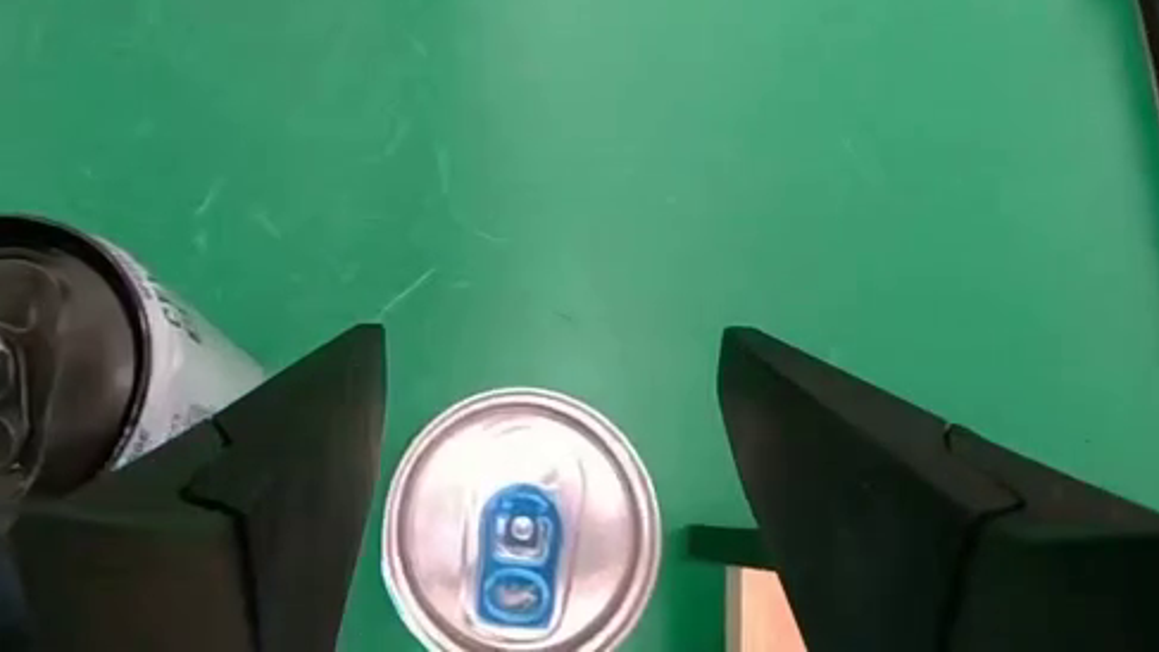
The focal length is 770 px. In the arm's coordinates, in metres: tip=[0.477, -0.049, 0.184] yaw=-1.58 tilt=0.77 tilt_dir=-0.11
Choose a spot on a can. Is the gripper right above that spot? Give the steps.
Can: pixel (520, 531)
Spot straight below the gripper: (520, 410)
Error right in the picture ≈ 0.000 m
Error up in the picture ≈ -0.022 m
Picture right, in the arm's axes = (cos(yaw), sin(yaw)) = (cos(-1.58), sin(-1.58)) = (-0.009, -1.000)
Picture up, in the arm's axes = (-sin(yaw), cos(yaw)) = (1.000, -0.009)
Move = error right × picture right + error up × picture up = 0.000 × (-0.009, -1.000) + (-0.022) × (1.000, -0.009) = (-0.022, 0.000) m
Goal = tip + move = (0.477, -0.049) + (-0.022, 0.000) = (0.455, -0.049) m
Length of the move = √((-0.022)² + 0.000²) = 0.022 m
Lined up (within 0.02 m)? 0.022 ≥ 0.02, so no
